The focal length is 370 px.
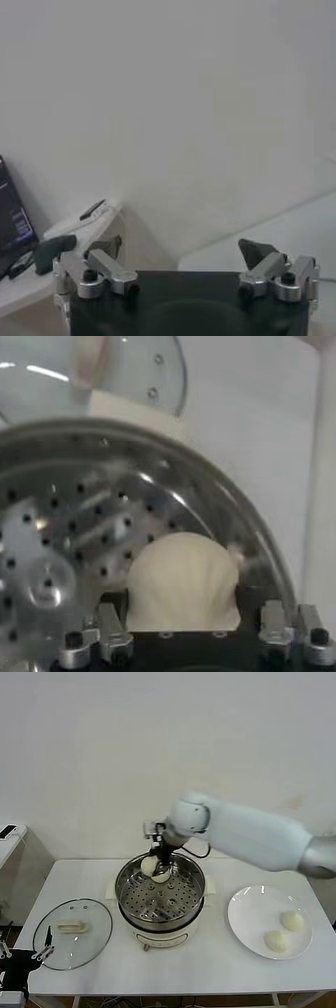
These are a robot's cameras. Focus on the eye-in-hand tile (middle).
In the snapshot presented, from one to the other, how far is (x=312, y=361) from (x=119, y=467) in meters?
0.517

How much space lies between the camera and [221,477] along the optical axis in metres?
0.279

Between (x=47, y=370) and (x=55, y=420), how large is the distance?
0.279m

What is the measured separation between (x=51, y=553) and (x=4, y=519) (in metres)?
0.043

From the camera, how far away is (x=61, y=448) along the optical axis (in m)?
0.282

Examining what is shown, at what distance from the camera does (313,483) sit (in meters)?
0.602

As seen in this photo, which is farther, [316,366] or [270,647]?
[316,366]

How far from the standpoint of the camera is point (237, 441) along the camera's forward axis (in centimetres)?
56.7

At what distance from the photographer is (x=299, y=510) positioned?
582 millimetres

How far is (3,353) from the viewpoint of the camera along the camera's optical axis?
1.533ft

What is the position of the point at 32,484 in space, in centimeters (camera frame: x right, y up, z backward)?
(-10.8, 1.5, -29.5)

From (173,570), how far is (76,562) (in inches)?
3.90

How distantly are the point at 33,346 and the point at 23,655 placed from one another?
38.6 cm

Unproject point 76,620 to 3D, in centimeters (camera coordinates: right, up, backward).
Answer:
(-7.0, -8.9, -28.3)

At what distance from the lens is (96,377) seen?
47.3 centimetres

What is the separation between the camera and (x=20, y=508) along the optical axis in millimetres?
288

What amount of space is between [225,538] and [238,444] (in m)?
0.293

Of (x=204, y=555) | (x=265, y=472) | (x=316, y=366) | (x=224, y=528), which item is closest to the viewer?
(x=204, y=555)

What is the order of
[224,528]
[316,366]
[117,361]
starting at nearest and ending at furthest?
1. [224,528]
2. [117,361]
3. [316,366]

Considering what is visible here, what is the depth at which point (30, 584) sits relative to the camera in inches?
10.95

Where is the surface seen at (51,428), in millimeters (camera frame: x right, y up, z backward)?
(-75, 49, -241)

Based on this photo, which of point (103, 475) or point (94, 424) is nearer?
point (94, 424)
